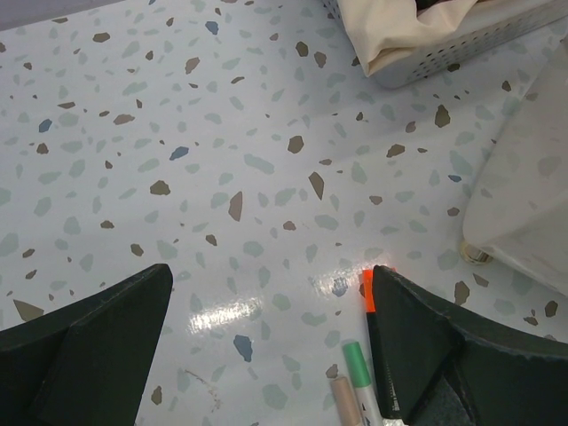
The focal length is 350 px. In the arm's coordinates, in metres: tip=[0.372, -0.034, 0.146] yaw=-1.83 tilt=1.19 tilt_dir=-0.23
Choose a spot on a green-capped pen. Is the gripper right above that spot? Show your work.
Green-capped pen: at (358, 361)
Going straight down, the gripper lands at: (291, 304)
Gap right in the picture ≈ 0.050 m
Gap up in the picture ≈ -0.041 m
Picture right, in the arm's axes = (cos(yaw), sin(yaw)) = (cos(-1.83), sin(-1.83)) = (-0.256, -0.967)
Picture up, in the arm's axes = (-sin(yaw), cos(yaw)) = (0.967, -0.256)
Move = gap right × picture right + gap up × picture up = 0.050 × (-0.256, -0.967) + (-0.041) × (0.967, -0.256) = (-0.052, -0.038) m
Target = tip + move = (0.372, -0.034) + (-0.052, -0.038) = (0.320, -0.072) m
Distance to move = √((-0.052)² + (-0.038)²) = 0.064 m
Lined up (within 0.02 m)? 0.064 ≥ 0.02, so no
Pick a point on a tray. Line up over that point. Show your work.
Tray: at (444, 50)
Going straight down, the gripper lands at: (291, 304)
Gap right in the picture ≈ 0.128 m
Gap up in the picture ≈ 0.193 m
Picture right, in the arm's axes = (cos(yaw), sin(yaw)) = (cos(-1.83), sin(-1.83)) = (-0.256, -0.967)
Picture up, in the arm's axes = (-sin(yaw), cos(yaw)) = (0.967, -0.256)
Move = gap right × picture right + gap up × picture up = 0.128 × (-0.256, -0.967) + 0.193 × (0.967, -0.256) = (0.154, -0.173) m
Target = tip + move = (0.372, -0.034) + (0.154, -0.173) = (0.526, -0.207) m
Distance to move = √(0.154² + (-0.173)²) = 0.232 m
Lined up before moving (within 0.02 m)? 0.232 ≥ 0.02, so no
